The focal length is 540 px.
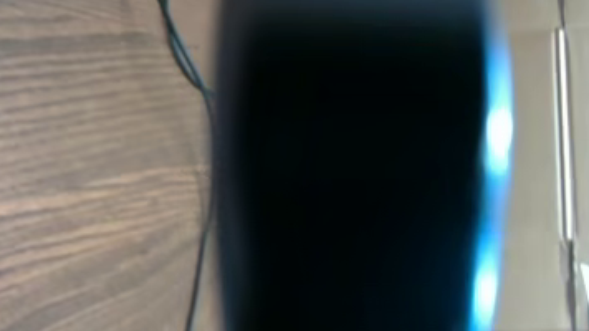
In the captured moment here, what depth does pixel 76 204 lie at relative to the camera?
0.383m

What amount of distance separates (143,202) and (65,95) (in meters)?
0.116

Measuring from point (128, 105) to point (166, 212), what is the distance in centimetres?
10.3

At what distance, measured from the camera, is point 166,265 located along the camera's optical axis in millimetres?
484

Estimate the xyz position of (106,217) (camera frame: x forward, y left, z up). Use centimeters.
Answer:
(41.2, 13.9, -3.9)

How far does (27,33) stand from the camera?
348 mm

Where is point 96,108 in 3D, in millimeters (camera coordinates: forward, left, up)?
(407, 145, 42)

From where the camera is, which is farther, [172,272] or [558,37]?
[558,37]

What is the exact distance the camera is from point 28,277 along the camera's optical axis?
33.9 centimetres

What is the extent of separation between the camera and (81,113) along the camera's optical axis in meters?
0.393

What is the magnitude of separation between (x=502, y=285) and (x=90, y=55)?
0.844 metres

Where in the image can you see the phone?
(358, 159)

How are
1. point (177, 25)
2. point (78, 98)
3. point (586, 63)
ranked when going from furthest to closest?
point (586, 63) > point (177, 25) > point (78, 98)

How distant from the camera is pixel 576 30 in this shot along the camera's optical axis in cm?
89.4

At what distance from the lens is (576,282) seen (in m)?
0.940

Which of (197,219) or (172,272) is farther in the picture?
(197,219)

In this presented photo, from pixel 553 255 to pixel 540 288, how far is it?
67mm

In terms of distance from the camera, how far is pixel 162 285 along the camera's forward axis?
1.563 ft
